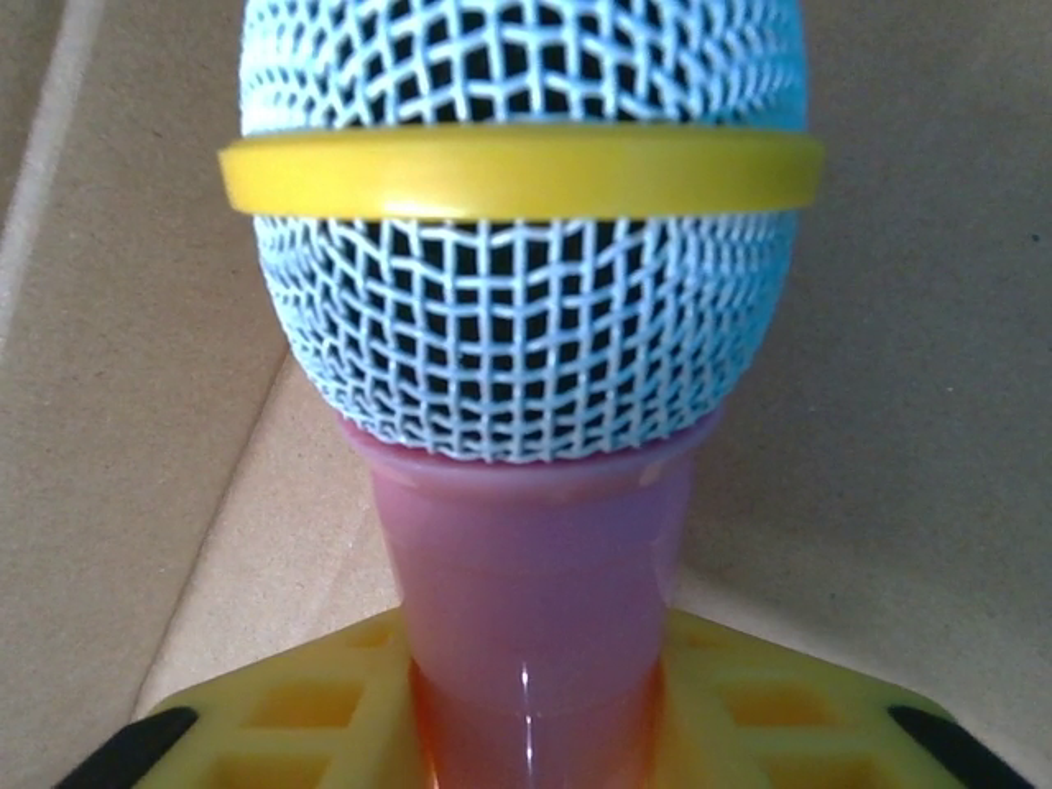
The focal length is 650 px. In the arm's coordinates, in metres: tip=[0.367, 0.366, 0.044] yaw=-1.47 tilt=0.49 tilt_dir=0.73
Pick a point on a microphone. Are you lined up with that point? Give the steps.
Microphone: at (523, 206)
Where the gripper would land: (538, 640)
Offset right in the picture: about 0.012 m (measured in the arm's xy plane; from this camera angle, the point appears left of the landing spot)
Offset up in the picture: about 0.051 m
Picture right, in the arm's axes = (cos(yaw), sin(yaw)) = (cos(-1.47), sin(-1.47)) = (0.101, -0.995)
Picture up, in the arm's axes = (-sin(yaw), cos(yaw)) = (0.995, 0.101)
Move = offset right * picture right + offset up * picture up = 0.012 * (0.101, -0.995) + 0.051 * (0.995, 0.101) = (0.052, -0.007) m
Target = tip + move = (0.367, 0.366) + (0.052, -0.007) = (0.419, 0.359) m
Length of the move = sqrt(0.052^2 + (-0.007)^2) = 0.052 m
Lined up (within 0.02 m)? 0.052 >= 0.02, so no
